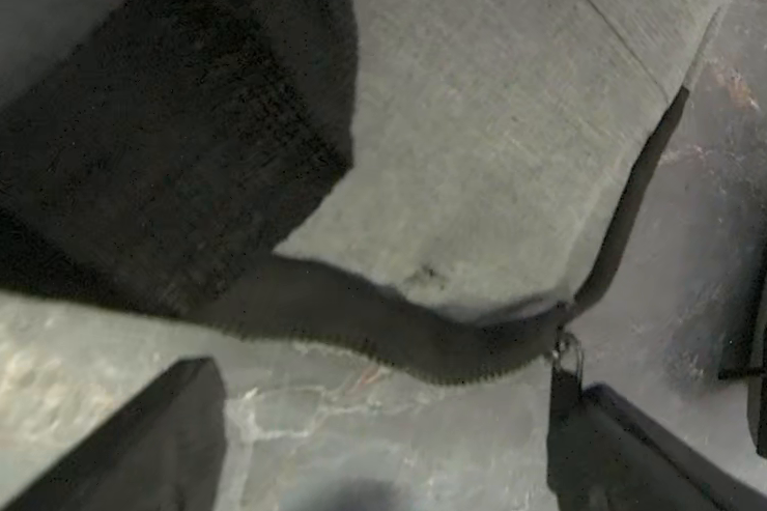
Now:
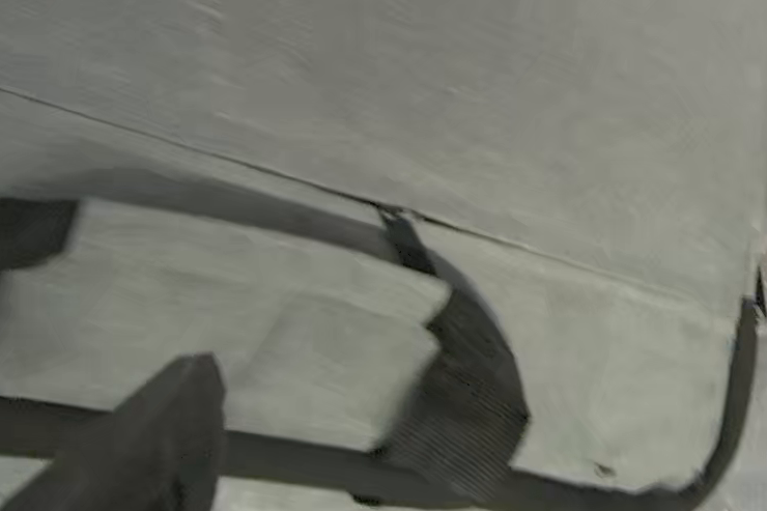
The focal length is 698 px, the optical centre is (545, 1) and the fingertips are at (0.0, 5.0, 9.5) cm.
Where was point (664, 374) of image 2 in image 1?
[571, 154]
